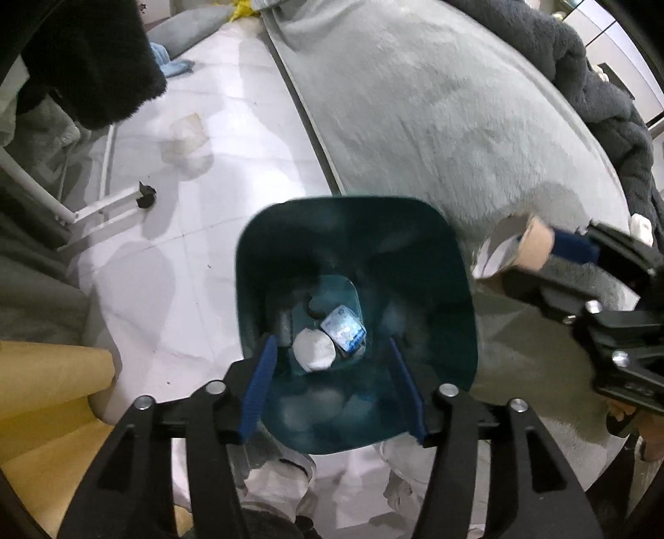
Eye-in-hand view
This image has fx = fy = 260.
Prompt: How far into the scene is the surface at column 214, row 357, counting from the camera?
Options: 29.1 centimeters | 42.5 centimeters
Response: 42.5 centimeters

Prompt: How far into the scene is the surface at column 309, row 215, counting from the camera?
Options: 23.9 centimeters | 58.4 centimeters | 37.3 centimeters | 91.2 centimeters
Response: 23.9 centimeters

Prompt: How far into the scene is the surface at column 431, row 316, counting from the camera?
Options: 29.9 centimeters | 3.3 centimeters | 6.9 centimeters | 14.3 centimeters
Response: 29.9 centimeters

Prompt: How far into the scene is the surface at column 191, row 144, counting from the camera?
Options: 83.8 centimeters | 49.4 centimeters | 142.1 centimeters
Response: 49.4 centimeters

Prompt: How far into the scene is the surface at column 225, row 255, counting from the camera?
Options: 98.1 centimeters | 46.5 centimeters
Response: 46.5 centimeters

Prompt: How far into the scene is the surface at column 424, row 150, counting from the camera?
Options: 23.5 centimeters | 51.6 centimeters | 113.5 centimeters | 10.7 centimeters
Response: 23.5 centimeters

